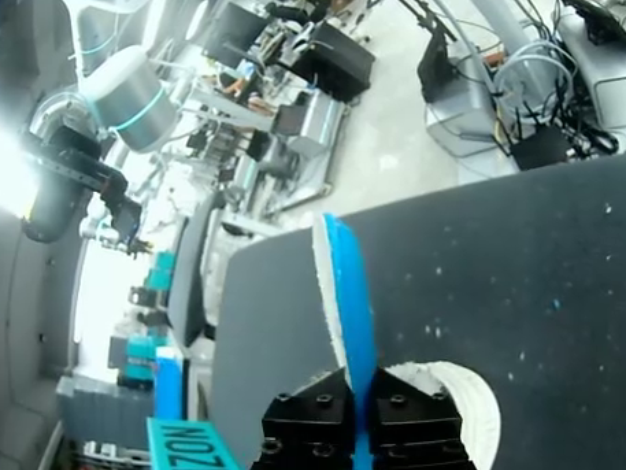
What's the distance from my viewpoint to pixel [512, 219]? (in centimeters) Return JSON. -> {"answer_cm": 15.3}
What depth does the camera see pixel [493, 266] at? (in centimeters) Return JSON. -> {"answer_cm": 15.6}
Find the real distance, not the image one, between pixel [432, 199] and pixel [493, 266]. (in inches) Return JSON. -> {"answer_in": 3.2}
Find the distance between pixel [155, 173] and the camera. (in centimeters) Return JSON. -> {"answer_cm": 187.2}
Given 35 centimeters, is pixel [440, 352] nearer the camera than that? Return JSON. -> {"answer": true}
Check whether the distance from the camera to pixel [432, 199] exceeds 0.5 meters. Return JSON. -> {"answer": false}
